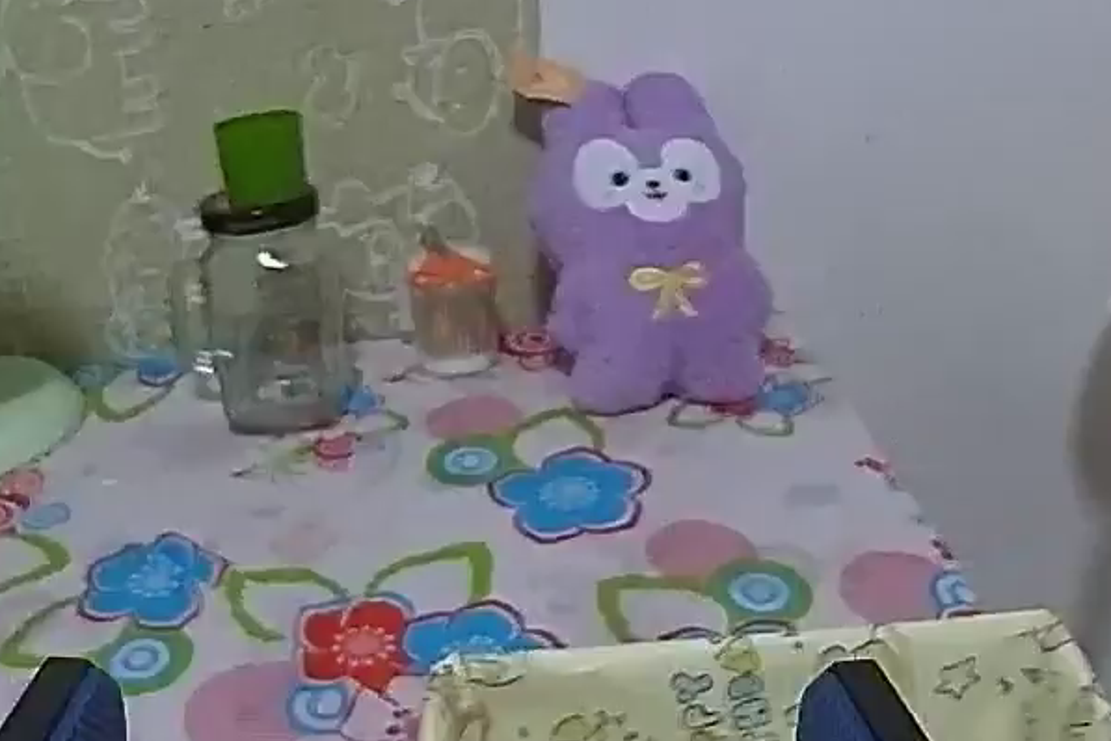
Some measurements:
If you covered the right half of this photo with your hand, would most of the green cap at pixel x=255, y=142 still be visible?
Yes
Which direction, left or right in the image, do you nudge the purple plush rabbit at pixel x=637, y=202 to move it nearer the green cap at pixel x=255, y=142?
Left
